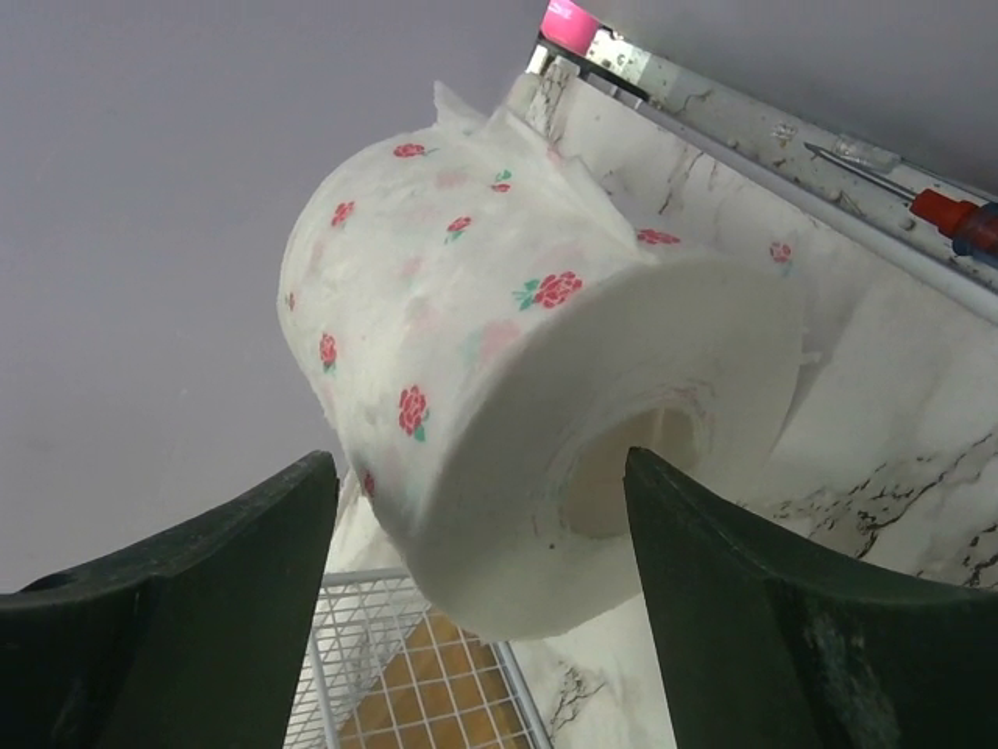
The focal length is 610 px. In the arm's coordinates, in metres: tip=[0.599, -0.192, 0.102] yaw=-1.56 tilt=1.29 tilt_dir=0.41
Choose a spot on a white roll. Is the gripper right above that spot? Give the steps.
White roll: pixel (490, 334)
Spot straight below the gripper: (478, 458)
Offset right in the image ≈ 0.040 m
Offset up in the image ≈ 0.018 m
Image right, in the arm's axes = (cos(yaw), sin(yaw)) = (cos(-1.56), sin(-1.56)) = (0.011, -1.000)
Image up, in the arm's axes = (-sin(yaw), cos(yaw)) = (1.000, 0.011)
Move = offset right · image right + offset up · image up = 0.040 · (0.011, -1.000) + 0.018 · (1.000, 0.011) = (0.018, -0.040) m
Goal = tip + move = (0.599, -0.192) + (0.018, -0.040) = (0.617, -0.232) m
Distance to move = √(0.018² + (-0.040)²) = 0.044 m
Lined up (within 0.02 m)? 0.044 ≥ 0.02, so no
